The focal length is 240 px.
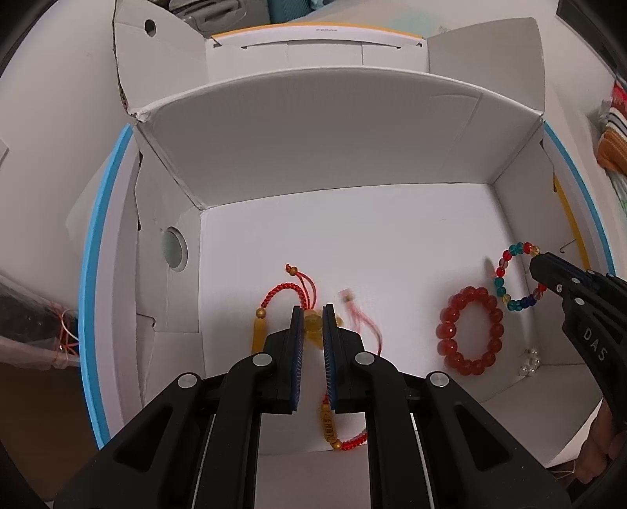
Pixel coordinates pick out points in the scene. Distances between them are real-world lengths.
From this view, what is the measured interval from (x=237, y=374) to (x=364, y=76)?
0.16 metres

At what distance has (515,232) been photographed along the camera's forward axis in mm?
197

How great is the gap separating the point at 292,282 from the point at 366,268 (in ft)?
0.20

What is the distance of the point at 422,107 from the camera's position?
131 millimetres

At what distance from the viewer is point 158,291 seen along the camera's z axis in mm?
129

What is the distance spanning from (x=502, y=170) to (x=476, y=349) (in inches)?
7.69

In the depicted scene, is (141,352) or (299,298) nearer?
(141,352)

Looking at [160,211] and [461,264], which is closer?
[160,211]

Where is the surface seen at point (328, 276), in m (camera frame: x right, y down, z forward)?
(0.013, 0.015, 0.189)

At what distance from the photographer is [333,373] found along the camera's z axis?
7.3 centimetres

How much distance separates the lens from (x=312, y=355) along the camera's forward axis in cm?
16.9

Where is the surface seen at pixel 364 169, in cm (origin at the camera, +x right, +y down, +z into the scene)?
(4.6, -7.6, 19.4)

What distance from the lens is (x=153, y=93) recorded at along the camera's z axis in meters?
0.12

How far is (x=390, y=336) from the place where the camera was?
17.2 cm

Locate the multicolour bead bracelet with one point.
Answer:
[517, 276]

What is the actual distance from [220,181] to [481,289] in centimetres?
24.1

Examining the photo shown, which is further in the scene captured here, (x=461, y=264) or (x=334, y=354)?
(x=461, y=264)

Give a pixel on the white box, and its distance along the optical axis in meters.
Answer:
[353,129], 0.151 meters

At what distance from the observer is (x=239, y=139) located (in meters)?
0.14
